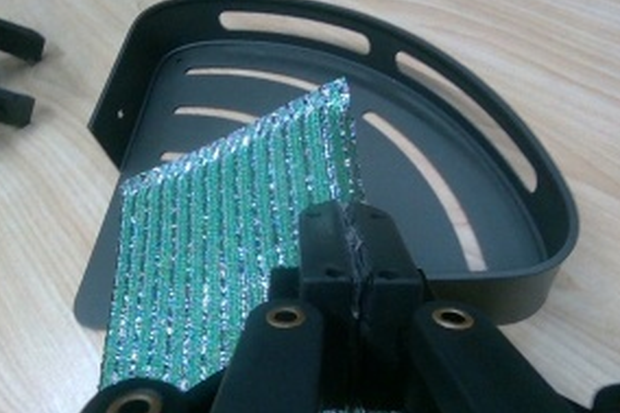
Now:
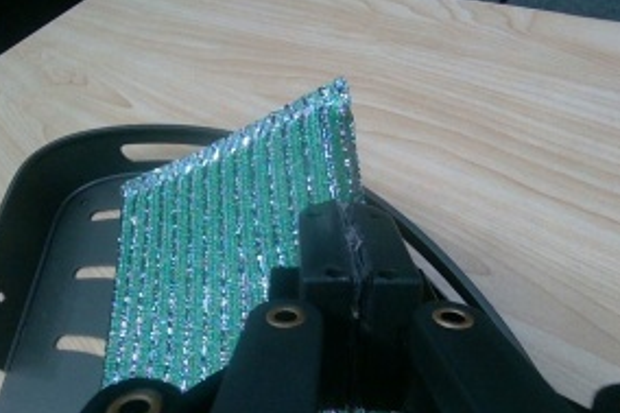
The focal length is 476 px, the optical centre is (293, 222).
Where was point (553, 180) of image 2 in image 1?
[583, 72]
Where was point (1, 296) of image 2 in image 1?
[120, 113]
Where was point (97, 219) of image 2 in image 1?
[191, 74]
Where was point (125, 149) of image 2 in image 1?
[223, 17]
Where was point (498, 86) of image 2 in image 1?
[549, 0]
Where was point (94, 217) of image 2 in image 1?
[189, 72]
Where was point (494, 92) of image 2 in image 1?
[544, 5]
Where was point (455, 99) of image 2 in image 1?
[510, 7]
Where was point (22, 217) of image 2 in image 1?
[137, 58]
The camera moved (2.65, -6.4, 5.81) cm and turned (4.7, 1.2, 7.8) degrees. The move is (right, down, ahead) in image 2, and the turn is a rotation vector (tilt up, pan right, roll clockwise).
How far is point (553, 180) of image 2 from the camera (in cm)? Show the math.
Same point in image 1: (583, 72)
Lens distortion: small
Without the rotation = (583, 72) rotated by (-4.7, -1.2, -7.8) degrees = (543, 80)
Shift in y = 80 − 180 = -100 px
Pixels from centre = 80 − 222 = -142 px
Depth = (focal length × move down − pixels from centre × move ahead) / shift = (476 × (-6.4) − (-142) × 5.81) / (-100) = (-3046.4 − (-825.02)) / (-100) = -2221.38 / (-100) = 22.2 cm
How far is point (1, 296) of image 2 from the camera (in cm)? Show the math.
Same point in image 1: (120, 113)
Lens distortion: small
Without the rotation = (120, 113) rotated by (-4.7, -1.2, -7.8) degrees = (100, 177)
Shift in y = 177 − 296 = -119 px
Pixels from centre = 177 − 222 = -45 px
Depth = (focal length × move down − pixels from centre × move ahead) / shift = (476 × (-6.4) − (-45) × 5.81) / (-119) = (-3046.4 − (-261.45)) / (-119) = -2784.95 / (-119) = 23.4 cm
